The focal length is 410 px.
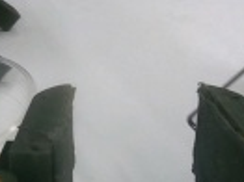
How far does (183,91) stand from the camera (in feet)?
1.089

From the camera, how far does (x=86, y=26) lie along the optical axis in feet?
1.310

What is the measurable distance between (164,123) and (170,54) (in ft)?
0.294

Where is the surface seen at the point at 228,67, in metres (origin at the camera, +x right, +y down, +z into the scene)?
(0.093, -0.020, 0.361)

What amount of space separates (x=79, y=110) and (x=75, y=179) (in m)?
0.064

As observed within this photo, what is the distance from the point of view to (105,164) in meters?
0.268

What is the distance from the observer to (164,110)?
0.313 meters

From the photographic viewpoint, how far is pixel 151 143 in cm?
28.4

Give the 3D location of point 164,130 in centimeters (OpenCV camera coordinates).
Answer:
(3.0, 2.9, 29.6)

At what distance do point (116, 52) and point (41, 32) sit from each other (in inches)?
3.06

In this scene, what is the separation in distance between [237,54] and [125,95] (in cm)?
12.3

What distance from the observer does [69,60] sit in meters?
0.356

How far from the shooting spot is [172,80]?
342 millimetres

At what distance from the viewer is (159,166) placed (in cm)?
27.0

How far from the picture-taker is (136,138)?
28.7cm

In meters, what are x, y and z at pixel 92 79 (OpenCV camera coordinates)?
(-0.025, -0.010, 0.337)
